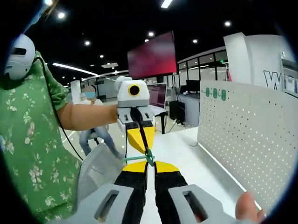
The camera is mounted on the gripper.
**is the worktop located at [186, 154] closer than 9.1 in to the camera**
no

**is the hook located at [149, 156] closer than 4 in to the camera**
no

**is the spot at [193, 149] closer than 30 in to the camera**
yes

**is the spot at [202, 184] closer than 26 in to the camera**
yes

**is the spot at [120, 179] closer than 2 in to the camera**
no

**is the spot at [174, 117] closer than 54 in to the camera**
no

